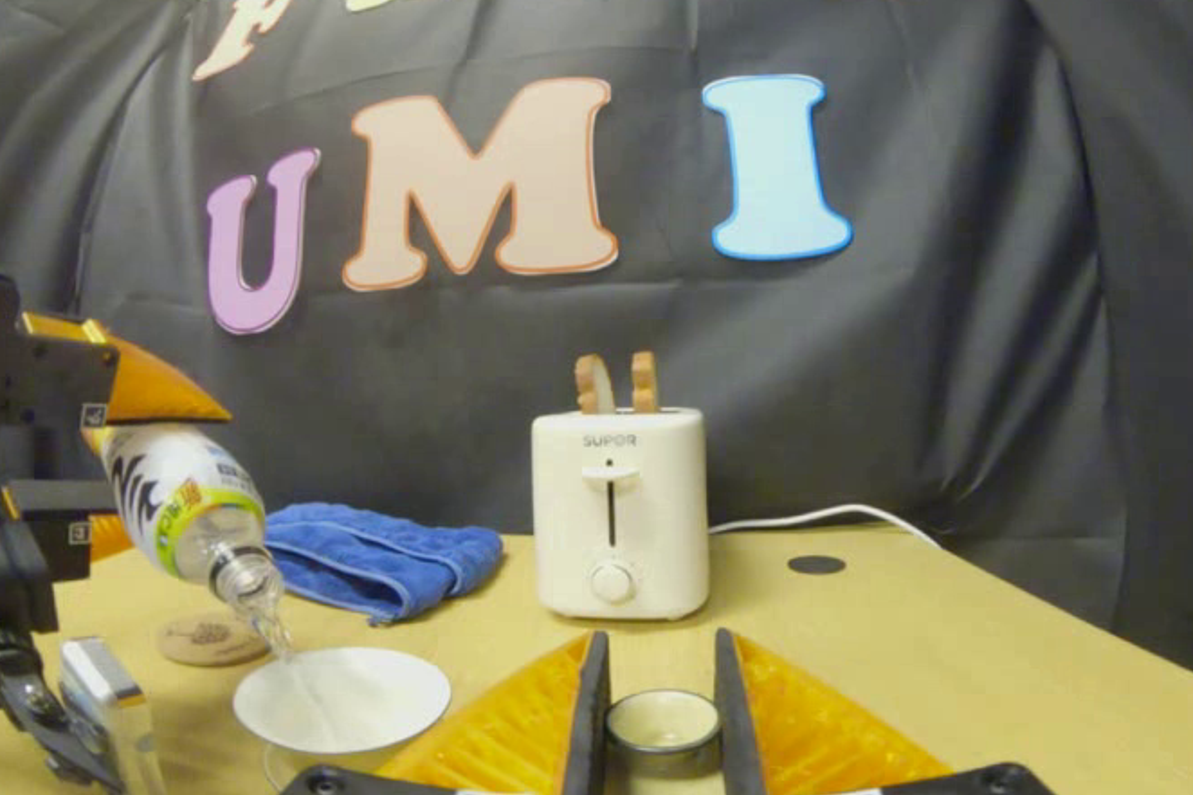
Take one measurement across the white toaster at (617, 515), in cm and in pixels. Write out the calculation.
Actual span: about 13.3 cm
Endpoints: (533, 518), (704, 512)
Span in the image = sqrt((704 - 533)^2 + (518 - 512)^2) = 171 px
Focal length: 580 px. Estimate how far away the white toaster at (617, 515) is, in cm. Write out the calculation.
Distance from the camera = focal length * actual span / span in the image = 580 * 13.3 / 171 = 45.1 cm
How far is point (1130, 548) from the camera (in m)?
0.562
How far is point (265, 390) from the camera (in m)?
0.751
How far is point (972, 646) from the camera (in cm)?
32.6
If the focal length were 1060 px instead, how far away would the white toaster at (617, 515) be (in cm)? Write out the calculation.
Distance from the camera = focal length * actual span / span in the image = 1060 * 13.3 / 171 = 82.4 cm
